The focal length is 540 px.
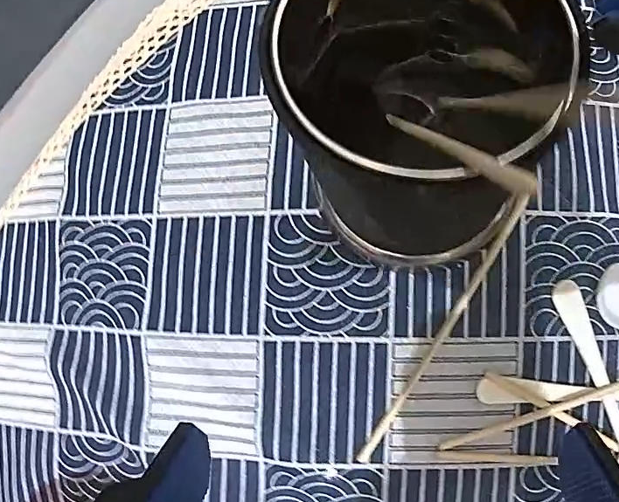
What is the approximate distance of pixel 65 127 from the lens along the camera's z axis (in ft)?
1.178

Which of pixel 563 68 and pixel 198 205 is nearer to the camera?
pixel 563 68

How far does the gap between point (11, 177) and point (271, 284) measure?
0.787ft

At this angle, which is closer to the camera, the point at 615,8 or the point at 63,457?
the point at 615,8

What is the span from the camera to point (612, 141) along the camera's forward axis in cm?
29.5

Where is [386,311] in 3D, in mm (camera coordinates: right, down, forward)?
(44, 34, 305)

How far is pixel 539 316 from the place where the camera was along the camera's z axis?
0.290 metres

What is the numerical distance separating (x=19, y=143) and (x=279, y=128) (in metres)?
0.220

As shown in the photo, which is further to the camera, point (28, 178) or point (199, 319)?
point (28, 178)

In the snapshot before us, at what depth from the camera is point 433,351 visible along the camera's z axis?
0.295 meters

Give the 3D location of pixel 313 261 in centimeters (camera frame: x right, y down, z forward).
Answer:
(0.2, 0.6, 31.6)

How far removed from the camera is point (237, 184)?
331mm

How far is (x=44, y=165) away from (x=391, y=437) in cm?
30.1

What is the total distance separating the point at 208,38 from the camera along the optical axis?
349 millimetres

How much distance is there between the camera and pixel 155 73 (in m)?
0.353

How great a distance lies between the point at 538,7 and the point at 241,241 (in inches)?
8.50

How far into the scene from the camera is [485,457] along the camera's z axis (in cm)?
28.1

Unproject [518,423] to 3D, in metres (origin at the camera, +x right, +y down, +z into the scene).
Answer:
(0.116, 0.097, 0.277)

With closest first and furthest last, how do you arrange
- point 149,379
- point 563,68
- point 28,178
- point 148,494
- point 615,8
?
point 148,494 < point 615,8 < point 563,68 < point 149,379 < point 28,178

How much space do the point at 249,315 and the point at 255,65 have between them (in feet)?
0.526

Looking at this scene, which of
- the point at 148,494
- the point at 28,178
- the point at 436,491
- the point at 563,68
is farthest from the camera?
the point at 28,178

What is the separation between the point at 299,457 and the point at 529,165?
0.223 metres

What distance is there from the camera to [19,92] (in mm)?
370
